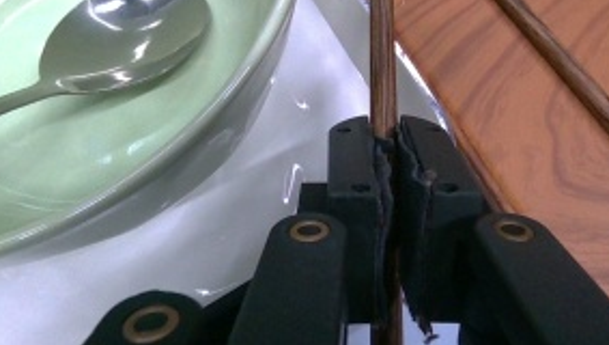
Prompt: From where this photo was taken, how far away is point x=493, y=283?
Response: Close to 6.2 cm.

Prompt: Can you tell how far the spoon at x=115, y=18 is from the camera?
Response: 13.1 cm from the camera.

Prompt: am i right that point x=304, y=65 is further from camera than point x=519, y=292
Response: Yes.

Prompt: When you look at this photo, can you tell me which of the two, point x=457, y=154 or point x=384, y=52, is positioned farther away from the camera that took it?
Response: Point x=384, y=52.

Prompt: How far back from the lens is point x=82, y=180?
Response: It's 13.5 cm away.

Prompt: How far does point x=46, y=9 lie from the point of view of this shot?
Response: Around 14.2 cm.

